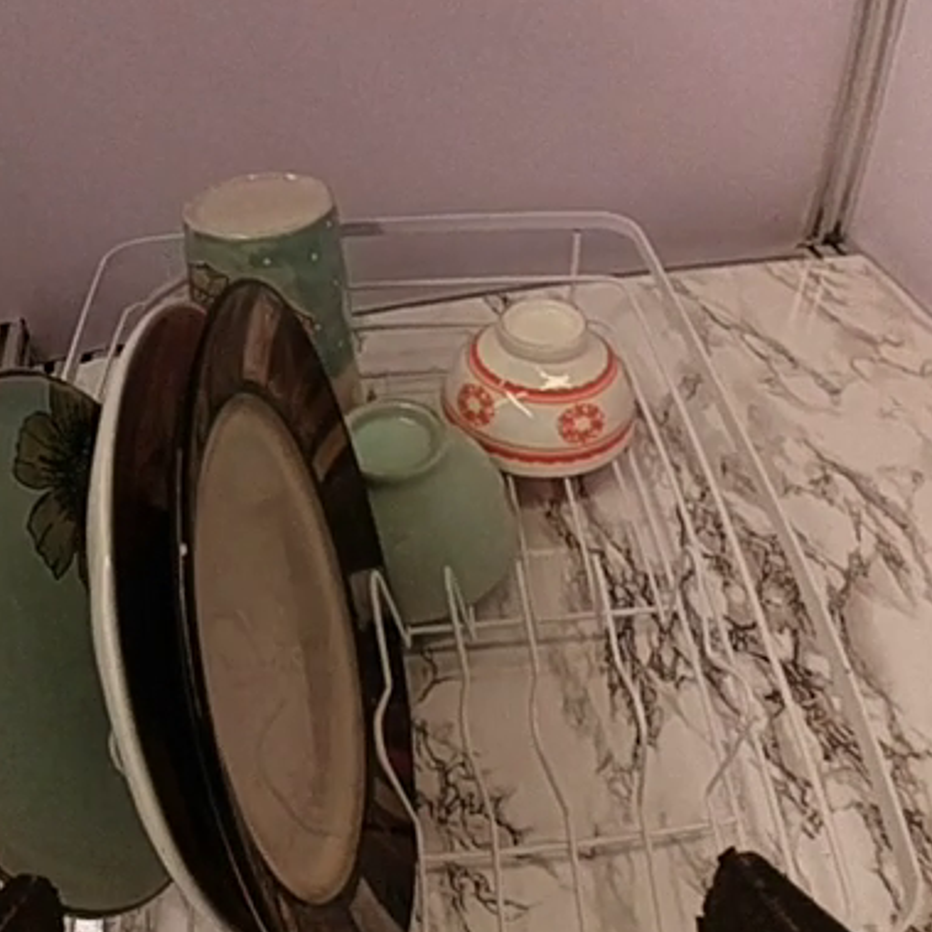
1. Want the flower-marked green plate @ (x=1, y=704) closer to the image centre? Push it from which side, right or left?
left
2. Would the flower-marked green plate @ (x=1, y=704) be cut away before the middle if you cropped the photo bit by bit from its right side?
no
